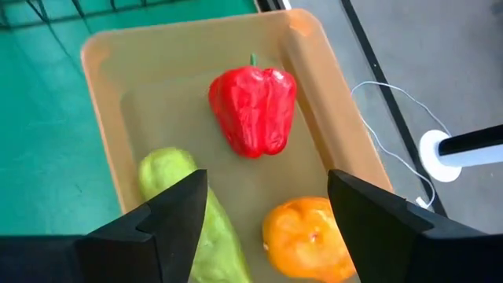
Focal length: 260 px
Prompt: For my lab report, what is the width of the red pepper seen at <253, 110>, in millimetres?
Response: Just about 69 millimetres.

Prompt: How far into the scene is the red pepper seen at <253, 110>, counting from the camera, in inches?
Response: It's about 7.5 inches away.

